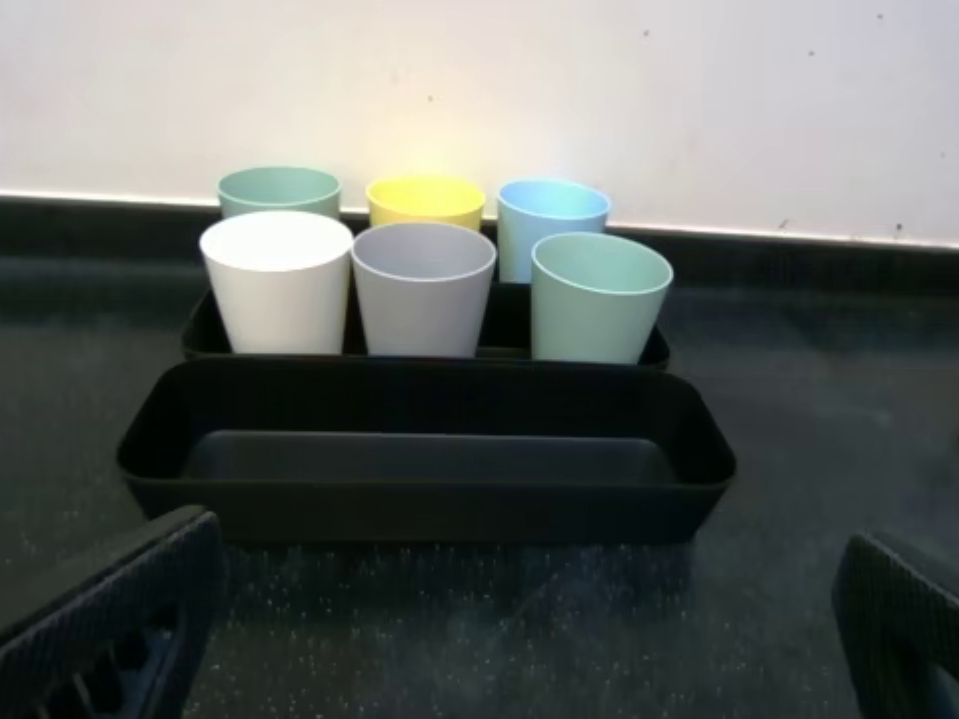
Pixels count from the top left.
What's the biggest dimension of the black tray @ (420,514) in cm?
26.3 cm
Give me the range from the camera to the black tray @ (420,514). (Unit: cm)
27.1 cm
